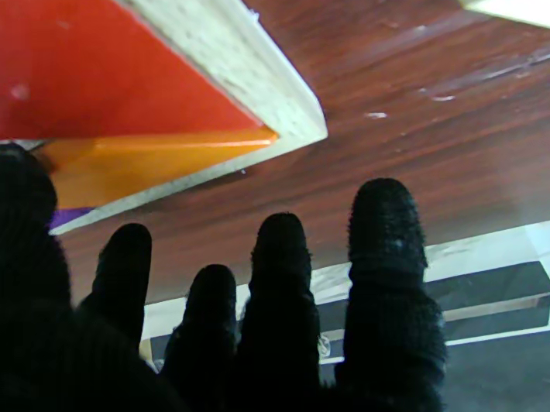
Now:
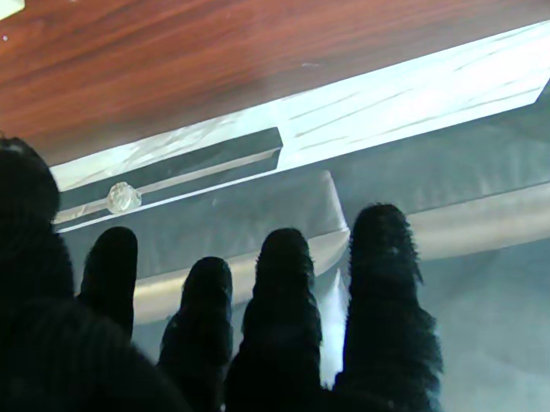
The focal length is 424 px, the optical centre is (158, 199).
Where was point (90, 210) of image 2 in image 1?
hidden
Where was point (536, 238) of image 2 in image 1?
out of view
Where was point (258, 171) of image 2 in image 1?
[516, 326]
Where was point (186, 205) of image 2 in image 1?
hidden
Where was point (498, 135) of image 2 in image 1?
out of view
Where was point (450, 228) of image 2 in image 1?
out of view
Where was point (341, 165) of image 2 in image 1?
out of view
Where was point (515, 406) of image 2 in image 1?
out of view
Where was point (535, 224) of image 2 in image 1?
out of view
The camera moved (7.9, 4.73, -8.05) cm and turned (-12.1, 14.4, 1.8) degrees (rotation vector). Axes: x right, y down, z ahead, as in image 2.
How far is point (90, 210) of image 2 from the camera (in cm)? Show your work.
Match in image 1: hidden, so can't triangulate
Estimated depth ≈ 54.8 cm
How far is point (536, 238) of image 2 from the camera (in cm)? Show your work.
Match in image 1: out of view, so can't triangulate
Estimated depth ≈ 40.7 cm
